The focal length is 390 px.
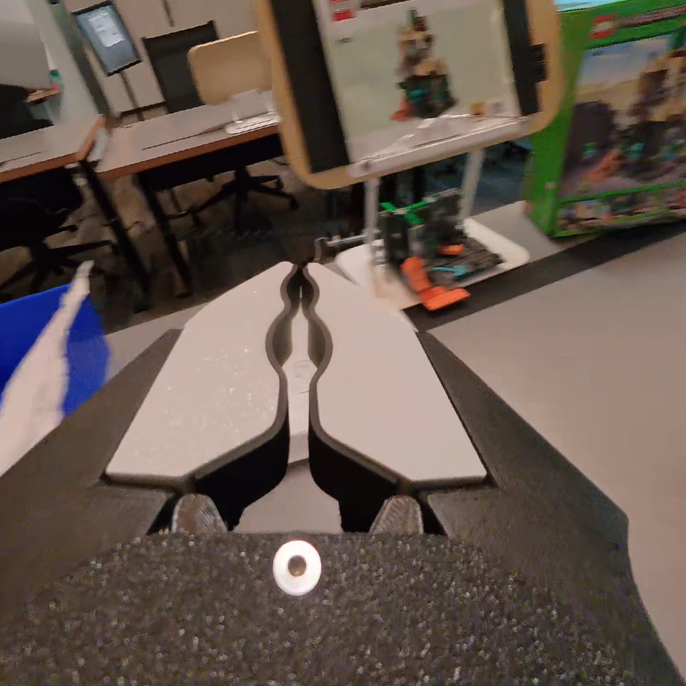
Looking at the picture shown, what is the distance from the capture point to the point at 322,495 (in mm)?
348

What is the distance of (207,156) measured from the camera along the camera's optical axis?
4.724 feet

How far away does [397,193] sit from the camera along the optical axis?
2.147 meters

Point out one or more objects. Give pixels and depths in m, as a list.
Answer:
- blue bin [2,335]: 0.448 m
- green set box [648,116]: 0.472 m
- instruction booklet [413,55]: 0.403 m

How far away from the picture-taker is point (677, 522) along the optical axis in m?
0.314

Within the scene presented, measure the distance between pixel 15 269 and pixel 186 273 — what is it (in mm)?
1328

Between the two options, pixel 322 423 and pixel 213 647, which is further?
pixel 322 423

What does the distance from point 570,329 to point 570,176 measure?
214 mm

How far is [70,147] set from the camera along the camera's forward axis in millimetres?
1253

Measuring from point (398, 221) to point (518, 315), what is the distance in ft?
0.599

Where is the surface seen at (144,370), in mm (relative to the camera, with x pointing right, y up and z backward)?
(-42, -5, -80)

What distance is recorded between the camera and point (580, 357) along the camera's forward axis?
0.422 m

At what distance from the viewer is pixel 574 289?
49.2 cm

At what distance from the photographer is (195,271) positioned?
1.976 metres

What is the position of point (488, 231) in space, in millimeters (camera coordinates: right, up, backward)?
(214, 173, -601)

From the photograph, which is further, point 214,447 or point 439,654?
point 214,447

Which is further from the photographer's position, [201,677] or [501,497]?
[501,497]

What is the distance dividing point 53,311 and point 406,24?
0.528 m
